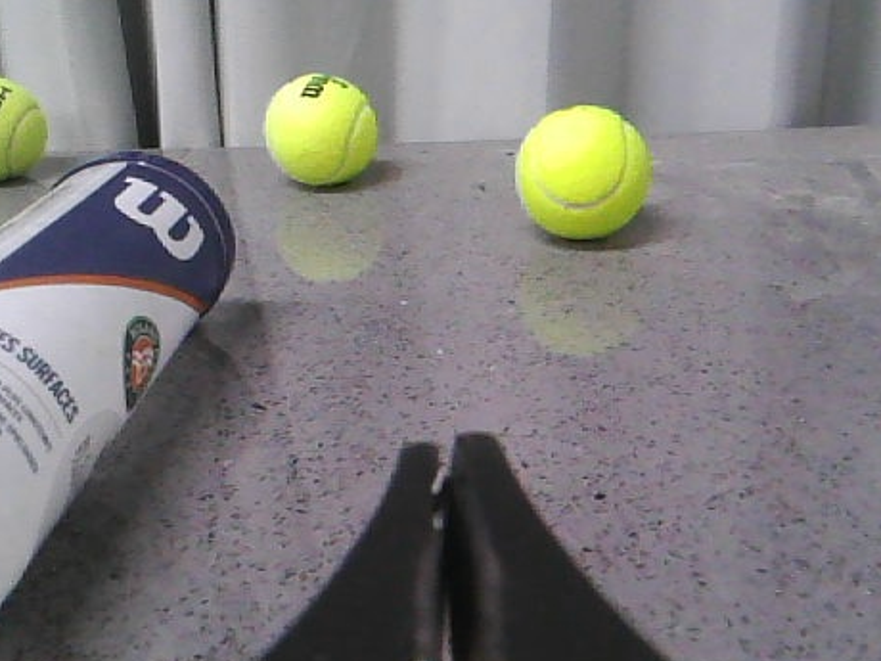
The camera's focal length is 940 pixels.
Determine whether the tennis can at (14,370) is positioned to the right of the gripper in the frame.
No.
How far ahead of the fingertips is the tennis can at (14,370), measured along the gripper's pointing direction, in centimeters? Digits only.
11.3
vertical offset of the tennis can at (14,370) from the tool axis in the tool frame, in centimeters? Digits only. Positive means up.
-4.0
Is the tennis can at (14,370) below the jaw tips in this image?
No.
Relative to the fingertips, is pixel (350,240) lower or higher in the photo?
Higher.
